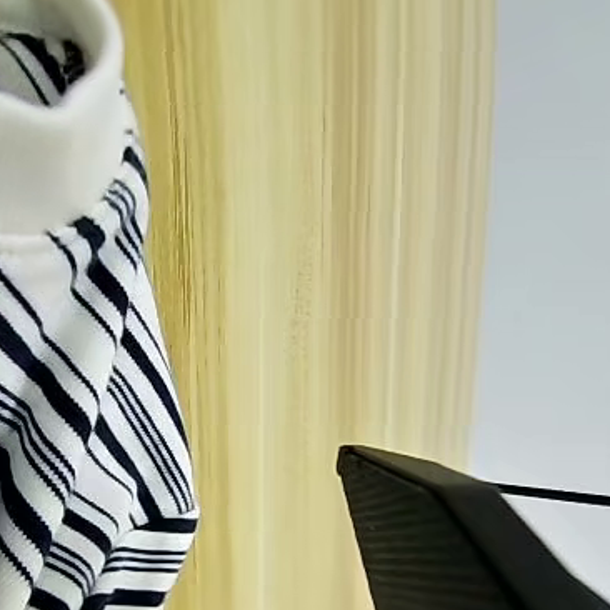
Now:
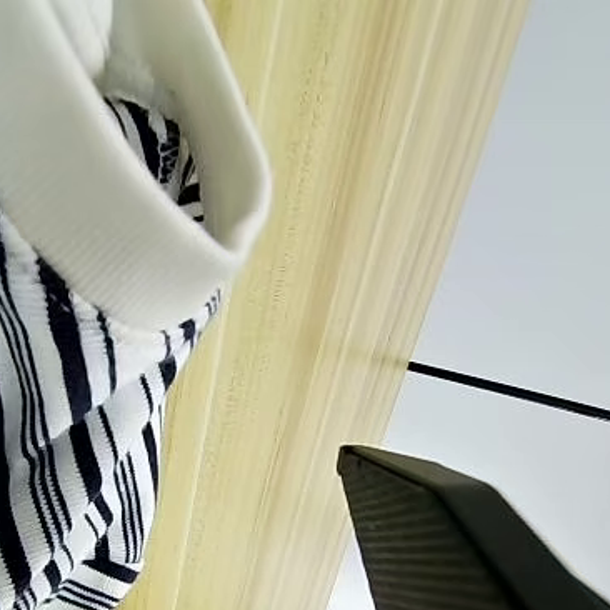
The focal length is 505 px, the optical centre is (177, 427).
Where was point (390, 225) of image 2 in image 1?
[413, 391]
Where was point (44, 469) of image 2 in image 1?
moved
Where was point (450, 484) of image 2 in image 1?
on the gripper
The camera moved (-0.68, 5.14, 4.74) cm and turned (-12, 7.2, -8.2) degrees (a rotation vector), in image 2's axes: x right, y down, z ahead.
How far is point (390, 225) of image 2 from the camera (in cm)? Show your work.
Match in image 1: (413, 391)
Lens distortion: small
With the camera's turn undone = (413, 391) rotated by (12, -7.2, 8.2) degrees = (355, 316)
Disparity in y = 316 - 225 = 91 px
Pixels from centre = 316 - 427 = -111 px
Depth = (focal length * move down - pixels from centre * move ahead) / disparity = (505 * 5.14 - (-111) * 4.74) / 91 = (2595.7 - (-526.14)) / 91 = 3121.84 / 91 = 34.3 cm
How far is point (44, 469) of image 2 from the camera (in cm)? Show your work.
Match in image 1: it moved, so can't triangulate
Depth by eye ≈ 10.4 cm
